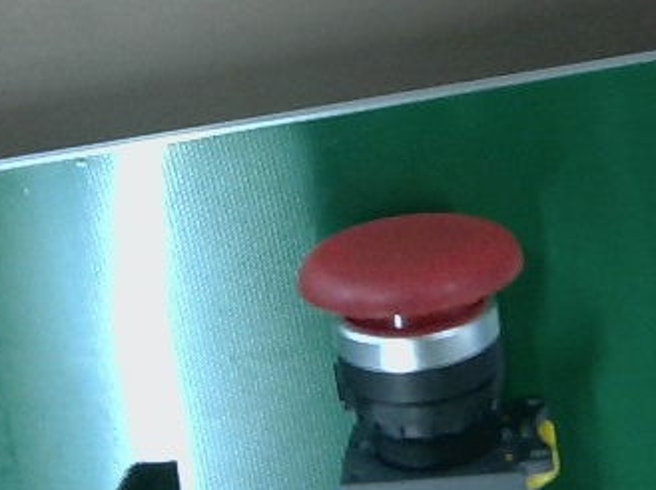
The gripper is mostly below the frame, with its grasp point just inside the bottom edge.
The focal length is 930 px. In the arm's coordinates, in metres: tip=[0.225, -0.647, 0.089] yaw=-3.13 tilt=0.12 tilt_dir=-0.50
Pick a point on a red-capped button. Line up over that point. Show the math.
Red-capped button: at (417, 271)
Going straight down, the gripper lands at: (457, 476)
Error right in the picture ~ -0.006 m
Error up in the picture ~ 0.036 m
Picture right, in the arm's axes = (cos(yaw), sin(yaw)) = (cos(-3.13), sin(-3.13)) = (-1.000, -0.012)
Picture up, in the arm's axes = (-sin(yaw), cos(yaw)) = (0.012, -1.000)
Move = error right * picture right + error up * picture up = -0.006 * (-1.000, -0.012) + 0.036 * (0.012, -1.000) = (0.006, -0.036) m
Goal = tip + move = (0.225, -0.647) + (0.006, -0.036) = (0.231, -0.683) m
Length of the move = sqrt(0.006**2 + (-0.036)**2) = 0.036 m
Lined up already (within 0.02 m)? 0.036 >= 0.02, so no
